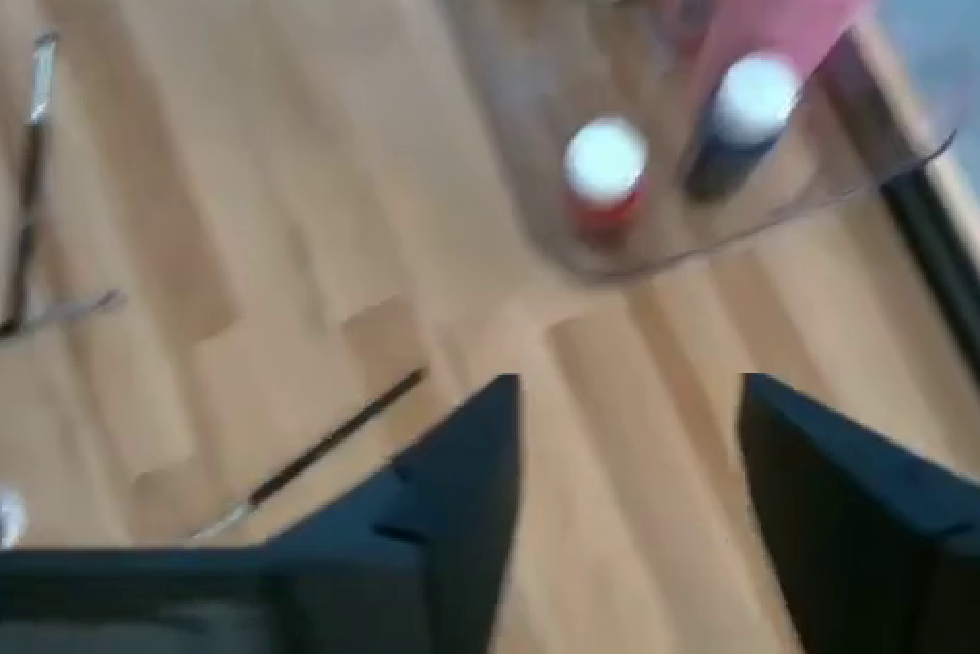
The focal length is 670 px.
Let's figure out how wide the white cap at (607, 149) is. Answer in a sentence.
Measured across, the white cap at (607, 149) comes to 1.1 inches.

